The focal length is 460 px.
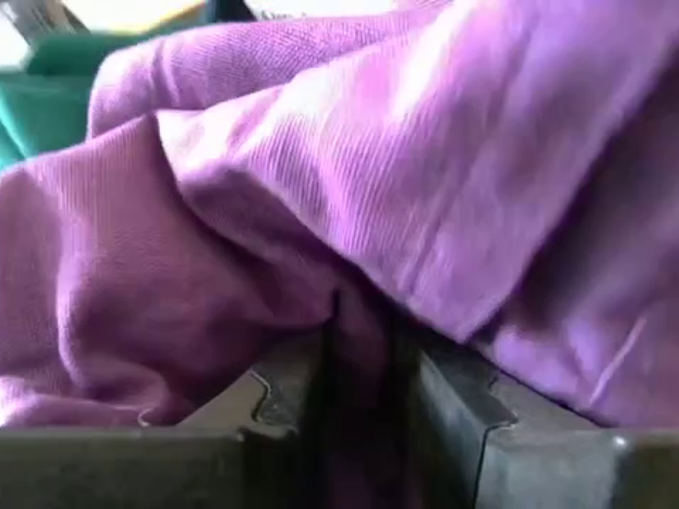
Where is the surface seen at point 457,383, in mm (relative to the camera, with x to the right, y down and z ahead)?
(18, 20, 72)

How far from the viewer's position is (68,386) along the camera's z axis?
0.083 m

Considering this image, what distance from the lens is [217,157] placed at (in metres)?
0.081

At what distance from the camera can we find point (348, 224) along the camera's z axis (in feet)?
0.244

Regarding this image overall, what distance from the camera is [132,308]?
8.3cm

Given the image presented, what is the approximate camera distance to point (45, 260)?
86 mm

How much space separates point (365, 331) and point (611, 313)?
4.2cm

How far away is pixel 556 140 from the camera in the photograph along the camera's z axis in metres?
0.067

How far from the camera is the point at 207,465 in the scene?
0.034 metres

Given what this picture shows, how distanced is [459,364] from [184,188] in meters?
0.059

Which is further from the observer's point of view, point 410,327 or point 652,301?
point 410,327

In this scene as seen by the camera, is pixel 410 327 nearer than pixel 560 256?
No

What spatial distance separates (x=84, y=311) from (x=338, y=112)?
57 millimetres

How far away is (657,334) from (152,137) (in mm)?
95

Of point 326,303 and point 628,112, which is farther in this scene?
point 326,303

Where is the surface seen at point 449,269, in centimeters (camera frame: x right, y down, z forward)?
(1.8, 0.2, 7.5)

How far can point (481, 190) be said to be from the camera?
0.231 feet

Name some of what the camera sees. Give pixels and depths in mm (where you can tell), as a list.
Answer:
- purple towel [432,185]: 71 mm
- green cloth [23,99]
